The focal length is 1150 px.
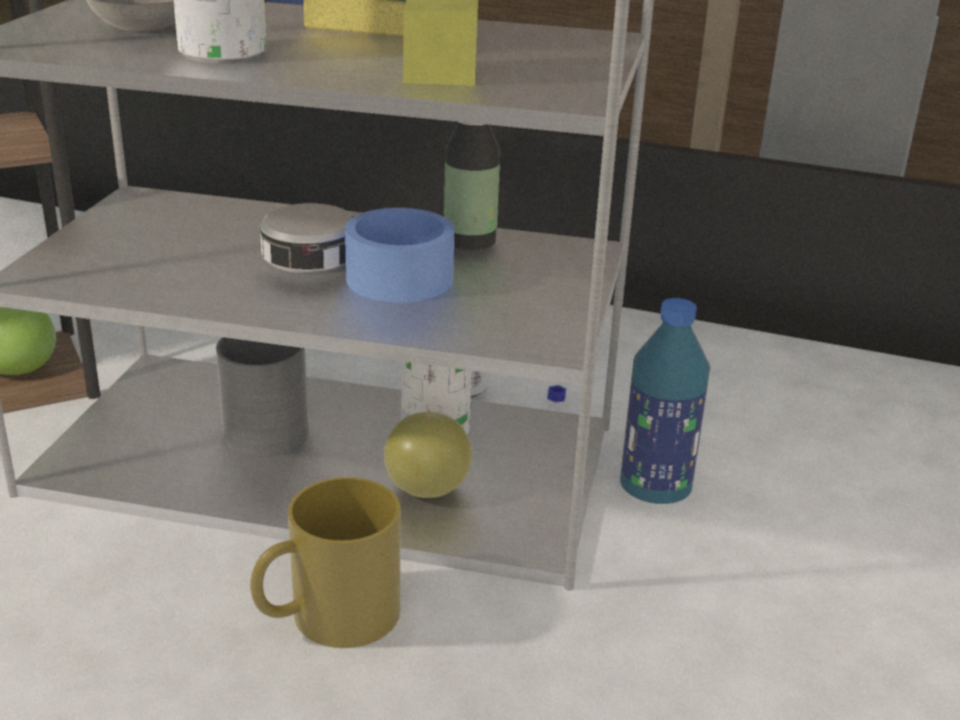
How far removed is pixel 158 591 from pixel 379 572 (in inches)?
8.00

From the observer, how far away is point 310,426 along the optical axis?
1.148m

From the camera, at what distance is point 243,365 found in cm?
105.1

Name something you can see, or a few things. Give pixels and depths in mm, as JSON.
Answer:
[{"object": "block", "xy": [440, 41], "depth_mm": 814}]

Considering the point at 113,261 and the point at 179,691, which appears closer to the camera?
the point at 179,691

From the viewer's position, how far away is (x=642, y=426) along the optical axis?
104.4cm

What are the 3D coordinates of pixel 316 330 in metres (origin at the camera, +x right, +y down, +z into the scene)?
(-0.129, -0.023, 0.908)

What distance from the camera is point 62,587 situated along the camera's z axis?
0.942 metres

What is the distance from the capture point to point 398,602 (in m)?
0.914

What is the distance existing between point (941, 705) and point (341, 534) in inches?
18.89

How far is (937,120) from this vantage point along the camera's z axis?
3588 mm

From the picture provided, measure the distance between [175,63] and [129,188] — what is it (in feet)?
1.123

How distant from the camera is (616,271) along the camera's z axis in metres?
1.031

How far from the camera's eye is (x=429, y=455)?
1.005 meters

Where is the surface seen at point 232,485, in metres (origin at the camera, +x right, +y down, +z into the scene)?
(-0.227, 0.115, 1.054)

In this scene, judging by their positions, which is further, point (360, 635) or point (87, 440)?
point (87, 440)

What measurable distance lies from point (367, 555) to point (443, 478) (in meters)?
0.171

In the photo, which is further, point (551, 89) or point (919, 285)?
point (919, 285)
